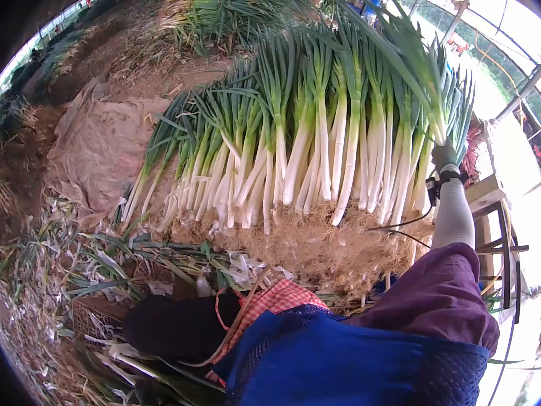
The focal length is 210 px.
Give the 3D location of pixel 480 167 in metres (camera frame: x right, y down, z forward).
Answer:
(1.417, -0.262, 0.849)

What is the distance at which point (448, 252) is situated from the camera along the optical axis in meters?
0.209

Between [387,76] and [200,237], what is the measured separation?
35.78 inches

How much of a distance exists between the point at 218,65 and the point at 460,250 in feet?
5.858

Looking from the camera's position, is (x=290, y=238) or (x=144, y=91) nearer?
(x=290, y=238)

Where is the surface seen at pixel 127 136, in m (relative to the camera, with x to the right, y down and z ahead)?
(-0.930, -0.433, 1.060)

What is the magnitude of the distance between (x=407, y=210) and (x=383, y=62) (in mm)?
520

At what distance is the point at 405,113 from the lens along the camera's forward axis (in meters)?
0.504

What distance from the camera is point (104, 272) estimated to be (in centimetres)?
72.5

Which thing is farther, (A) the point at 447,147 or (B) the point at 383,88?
(B) the point at 383,88

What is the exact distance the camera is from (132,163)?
3.176 feet

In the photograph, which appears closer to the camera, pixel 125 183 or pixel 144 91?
pixel 125 183

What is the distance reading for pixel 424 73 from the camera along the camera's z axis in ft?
1.278

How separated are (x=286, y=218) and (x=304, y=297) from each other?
218mm

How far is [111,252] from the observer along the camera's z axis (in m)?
0.783

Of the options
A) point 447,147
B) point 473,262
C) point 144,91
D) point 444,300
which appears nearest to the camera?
point 444,300

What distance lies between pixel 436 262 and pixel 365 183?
0.332 metres

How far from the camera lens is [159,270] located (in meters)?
0.825

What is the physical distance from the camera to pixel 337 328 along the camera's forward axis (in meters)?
0.184

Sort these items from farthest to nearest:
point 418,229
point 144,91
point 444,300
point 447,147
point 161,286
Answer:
1. point 144,91
2. point 161,286
3. point 418,229
4. point 447,147
5. point 444,300

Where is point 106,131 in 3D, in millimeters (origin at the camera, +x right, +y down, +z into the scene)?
(-1124, -488, 1021)

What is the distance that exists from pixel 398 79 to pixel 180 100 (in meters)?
1.223

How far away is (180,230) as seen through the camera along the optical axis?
31.36 inches
